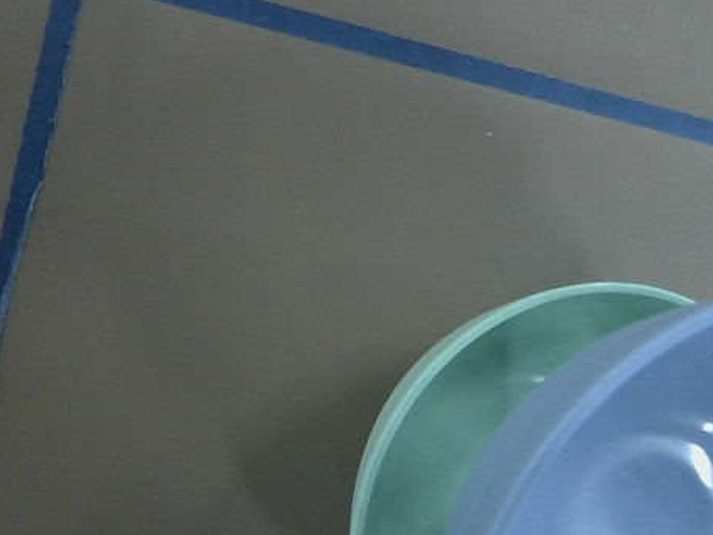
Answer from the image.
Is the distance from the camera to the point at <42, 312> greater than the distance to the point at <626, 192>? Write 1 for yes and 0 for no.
0

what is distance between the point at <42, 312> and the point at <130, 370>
It's about 0.034 metres.

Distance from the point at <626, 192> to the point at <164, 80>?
approx 0.176 metres

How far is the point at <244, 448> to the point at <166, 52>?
It's about 0.138 metres.

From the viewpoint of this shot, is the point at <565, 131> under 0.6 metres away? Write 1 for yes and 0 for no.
1

